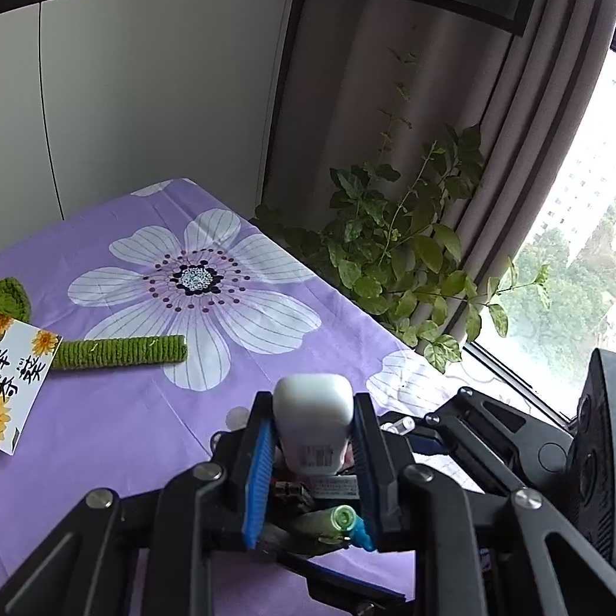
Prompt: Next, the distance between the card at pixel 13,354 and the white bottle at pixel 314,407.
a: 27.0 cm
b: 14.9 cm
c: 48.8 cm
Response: a

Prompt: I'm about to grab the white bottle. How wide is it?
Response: 2.3 cm.

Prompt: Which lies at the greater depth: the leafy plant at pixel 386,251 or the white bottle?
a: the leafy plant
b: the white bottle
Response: a

